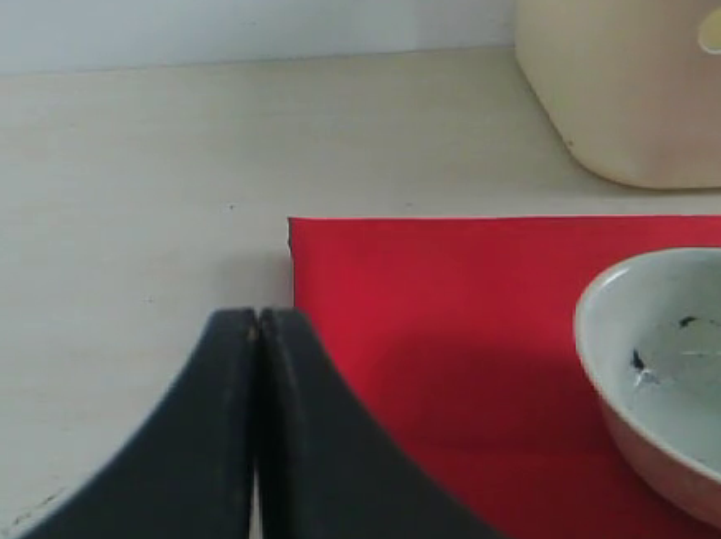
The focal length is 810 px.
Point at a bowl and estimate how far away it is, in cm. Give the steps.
Position in the image: (697, 370)
Edges: (680, 248), (680, 508)
Span in the image = 508 - 248 = 260 px
True span ≈ 10.3 cm
Depth = focal length × true span / span in the image = 810 × 10.3 / 260 = 32.1 cm
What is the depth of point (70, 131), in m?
0.613
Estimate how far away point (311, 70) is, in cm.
68.1
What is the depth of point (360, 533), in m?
0.065
